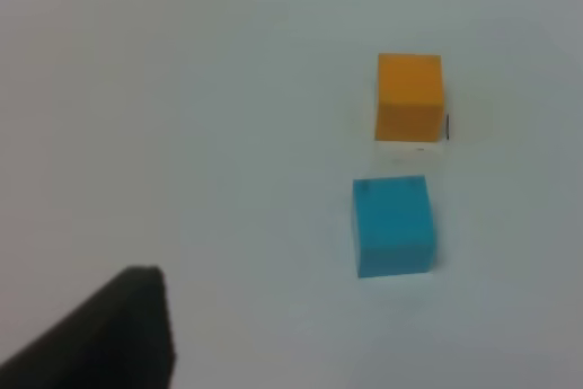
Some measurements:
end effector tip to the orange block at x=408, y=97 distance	29.3 cm
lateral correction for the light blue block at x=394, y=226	right
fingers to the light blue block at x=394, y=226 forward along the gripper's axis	21.1 cm
